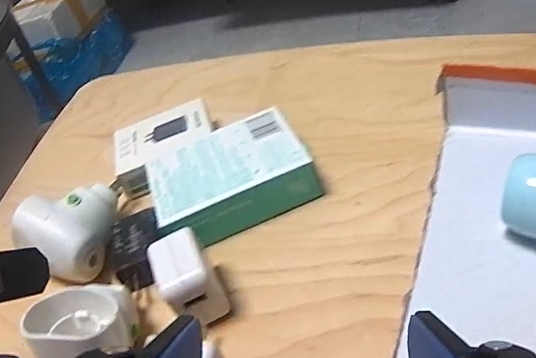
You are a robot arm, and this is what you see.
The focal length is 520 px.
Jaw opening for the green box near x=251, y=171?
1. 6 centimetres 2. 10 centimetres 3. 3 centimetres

2. 10 centimetres

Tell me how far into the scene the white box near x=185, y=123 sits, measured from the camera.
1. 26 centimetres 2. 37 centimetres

2. 37 centimetres

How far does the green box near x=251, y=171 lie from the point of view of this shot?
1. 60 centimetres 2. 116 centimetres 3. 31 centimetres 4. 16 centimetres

3. 31 centimetres

